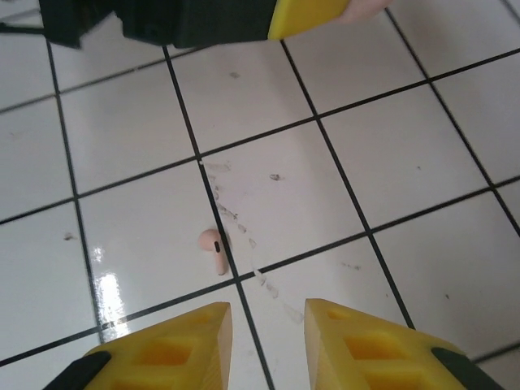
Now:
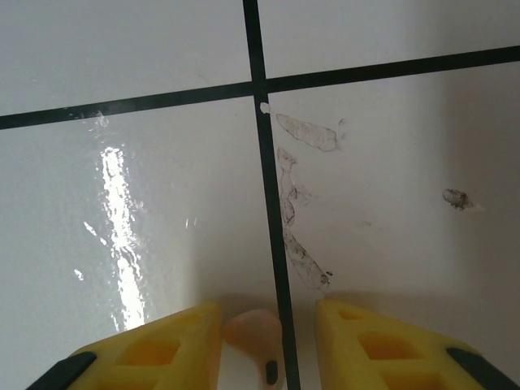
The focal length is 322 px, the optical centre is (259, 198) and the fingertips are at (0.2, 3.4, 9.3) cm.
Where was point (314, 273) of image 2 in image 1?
[230, 216]
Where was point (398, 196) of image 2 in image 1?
[254, 181]
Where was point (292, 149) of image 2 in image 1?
[213, 173]
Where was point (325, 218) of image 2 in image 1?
[230, 194]
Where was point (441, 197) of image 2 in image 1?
[269, 177]
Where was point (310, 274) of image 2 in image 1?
[229, 216]
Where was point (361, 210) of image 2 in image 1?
[242, 189]
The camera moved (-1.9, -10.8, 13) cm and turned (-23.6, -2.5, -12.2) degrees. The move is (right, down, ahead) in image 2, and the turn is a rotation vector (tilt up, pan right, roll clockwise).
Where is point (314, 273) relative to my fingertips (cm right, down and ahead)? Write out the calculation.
In image 1: (230, 216)
Lens distortion: small
Corrected for the turn = (230, 216) rotated by (23.6, 2.5, 12.2) degrees = (254, 74)
Parallax in y = 74 - 273 = -199 px
Pixels from centre = 74 - 198 = -124 px
Depth = (focal length · move down - pixels from centre · move ahead) / parallax = (322 · (-10.8) - (-124) · 13) / (-199) = (-3477.6 - (-1612)) / (-199) = -1865.6 / (-199) = 9.4 cm
Right of the camera = (x - centre x) · depth / focal length = (314 - 259) · 9.4 / 322 = 1.6 cm
Down from the camera = (y - centre y) · depth / focal length = (273 - 198) · 9.4 / 322 = 2.2 cm
From the fingertips = (right, down, depth) - fingertips = (1.6, 2.2, 9.4) - (0.2, 3.4, 9.3) = (1.4, -1.2, 0.1) cm
Would the fingertips close on that exact spot? maybe
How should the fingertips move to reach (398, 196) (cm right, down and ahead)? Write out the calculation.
In image 1: (254, 181)
Lens distortion: small
Corrected for the turn = (254, 181) rotated by (23.6, 2.5, 12.2) degrees = (288, 38)
Parallax in y = 38 - 196 = -158 px
Pixels from centre = 38 - 198 = -160 px
Depth = (focal length · move down - pixels from centre · move ahead) / parallax = (322 · (-10.8) - (-160) · 13) / (-158) = (-3477.6 - (-2080)) / (-158) = -1397.6 / (-158) = 8.8 cm
Right of the camera = (x - centre x) · depth / focal length = (398 - 259) · 8.8 / 322 = 3.8 cm
Down from the camera = (y - centre y) · depth / focal length = (196 - 198) · 8.8 / 322 = -0.1 cm
From the fingertips = (right, down, depth) - fingertips = (3.8, -0.1, 8.8) - (0.2, 3.4, 9.3) = (3.6, -3.5, -0.5) cm
Would the fingertips close on that exact spot? no
